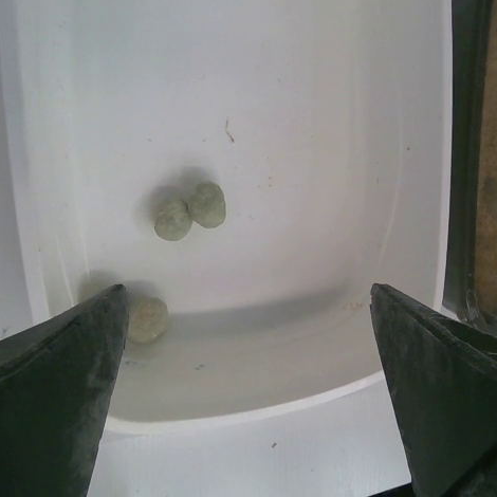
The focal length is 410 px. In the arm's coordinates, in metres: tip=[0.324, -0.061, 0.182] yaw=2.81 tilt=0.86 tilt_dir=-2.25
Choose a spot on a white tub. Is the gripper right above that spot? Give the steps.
White tub: pixel (305, 99)
Where the gripper would land: (169, 252)
Error right in the picture ≈ 0.113 m
Error up in the picture ≈ 0.119 m
Picture right, in the arm's axes = (cos(yaw), sin(yaw)) = (cos(2.81), sin(2.81)) = (-0.946, 0.326)
Picture up, in the arm's axes = (-sin(yaw), cos(yaw)) = (-0.326, -0.946)
Move = error right × picture right + error up × picture up = 0.113 × (-0.946, 0.326) + 0.119 × (-0.326, -0.946) = (-0.146, -0.076) m
Target = tip + move = (0.324, -0.061) + (-0.146, -0.076) = (0.178, -0.137) m
Length of the move = √((-0.146)² + (-0.076)²) = 0.165 m
Lined up (within 0.02 m)? 0.165 ≥ 0.02, so no
